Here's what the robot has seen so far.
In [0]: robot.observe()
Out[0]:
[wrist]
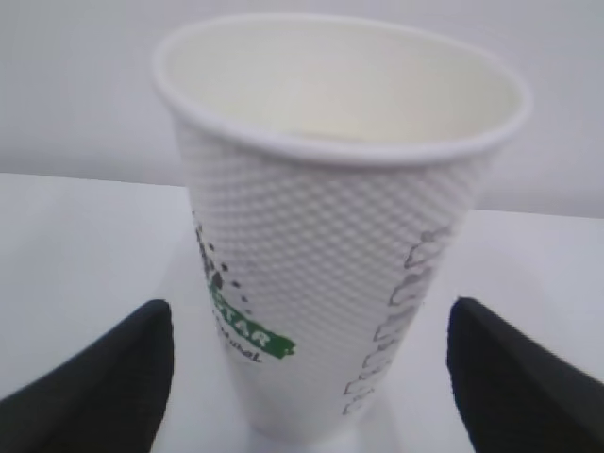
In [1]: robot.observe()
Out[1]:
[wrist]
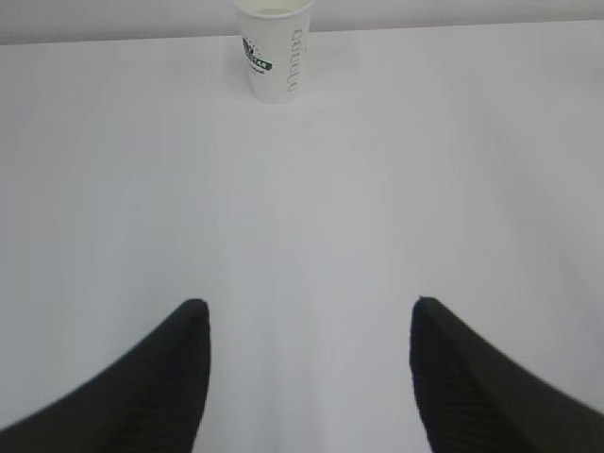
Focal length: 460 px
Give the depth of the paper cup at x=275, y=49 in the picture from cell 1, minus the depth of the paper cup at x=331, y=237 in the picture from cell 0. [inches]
15.4 inches
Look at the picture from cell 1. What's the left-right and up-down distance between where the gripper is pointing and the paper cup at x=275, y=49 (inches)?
Left 1.3 inches, then up 2.2 inches
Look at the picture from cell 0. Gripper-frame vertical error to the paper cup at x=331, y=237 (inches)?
Up 1.5 inches
